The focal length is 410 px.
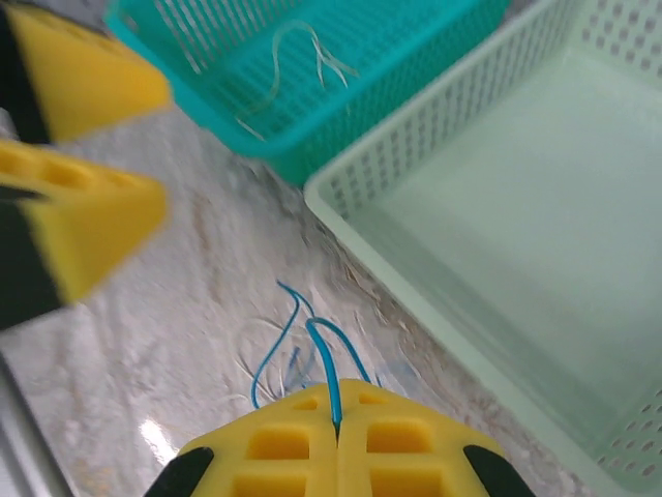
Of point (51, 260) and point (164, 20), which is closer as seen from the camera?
point (51, 260)

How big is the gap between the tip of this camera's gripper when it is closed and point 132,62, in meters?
0.17

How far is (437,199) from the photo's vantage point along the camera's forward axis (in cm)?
35.2

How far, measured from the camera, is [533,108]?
0.38m

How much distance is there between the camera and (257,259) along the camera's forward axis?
35.6 centimetres

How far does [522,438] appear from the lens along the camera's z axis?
0.27 meters

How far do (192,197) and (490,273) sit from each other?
281mm

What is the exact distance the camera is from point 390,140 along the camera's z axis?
30.5 centimetres

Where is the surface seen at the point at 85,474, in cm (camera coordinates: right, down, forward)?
(-18.5, 16.9, 29.9)

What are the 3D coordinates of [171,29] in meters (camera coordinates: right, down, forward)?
(-0.164, -0.223, 0.407)

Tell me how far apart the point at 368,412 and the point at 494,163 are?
334 mm

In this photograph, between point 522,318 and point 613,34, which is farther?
point 613,34

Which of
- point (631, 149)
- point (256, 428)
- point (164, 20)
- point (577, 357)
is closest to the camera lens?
point (256, 428)

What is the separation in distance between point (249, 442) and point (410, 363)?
249mm

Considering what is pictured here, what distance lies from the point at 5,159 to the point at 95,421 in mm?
285

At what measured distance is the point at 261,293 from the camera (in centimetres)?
34.1

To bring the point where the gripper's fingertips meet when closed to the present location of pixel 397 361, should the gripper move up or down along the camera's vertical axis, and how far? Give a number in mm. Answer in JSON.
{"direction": "down", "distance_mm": 49}

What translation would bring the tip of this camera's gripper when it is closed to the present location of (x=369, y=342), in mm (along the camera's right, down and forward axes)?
(28, 36, 218)

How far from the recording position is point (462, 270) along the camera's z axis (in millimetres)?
322

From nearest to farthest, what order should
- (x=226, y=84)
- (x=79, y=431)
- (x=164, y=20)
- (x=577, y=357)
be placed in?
(x=577, y=357) < (x=79, y=431) < (x=164, y=20) < (x=226, y=84)

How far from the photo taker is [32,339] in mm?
354

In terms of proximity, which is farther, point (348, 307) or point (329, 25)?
point (329, 25)

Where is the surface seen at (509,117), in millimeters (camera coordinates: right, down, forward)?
(167, -124, 378)

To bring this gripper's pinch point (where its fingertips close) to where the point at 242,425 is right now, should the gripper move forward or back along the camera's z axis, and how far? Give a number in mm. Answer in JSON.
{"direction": "back", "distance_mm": 22}

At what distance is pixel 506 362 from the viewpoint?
0.29m

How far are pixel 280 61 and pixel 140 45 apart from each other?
160mm

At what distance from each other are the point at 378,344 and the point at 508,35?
0.26 metres
